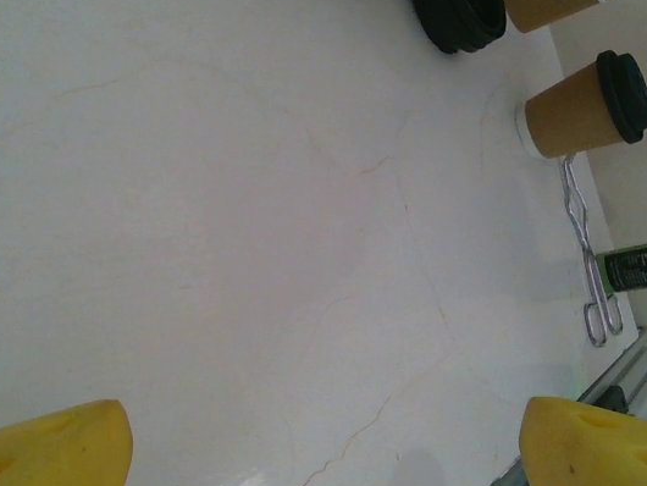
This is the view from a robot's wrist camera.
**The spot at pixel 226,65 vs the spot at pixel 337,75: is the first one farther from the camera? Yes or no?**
No.

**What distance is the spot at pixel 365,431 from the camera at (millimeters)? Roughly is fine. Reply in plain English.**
The distance between the camera and the spot at pixel 365,431 comes out to 250 millimetres.

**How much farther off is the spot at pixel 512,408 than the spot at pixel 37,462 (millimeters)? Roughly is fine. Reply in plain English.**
The difference in camera distance, the spot at pixel 512,408 minus the spot at pixel 37,462, is 291 millimetres.

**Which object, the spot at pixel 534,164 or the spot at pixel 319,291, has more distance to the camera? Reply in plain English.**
Of the pair the spot at pixel 534,164 and the spot at pixel 319,291, the one farther out is the spot at pixel 534,164.

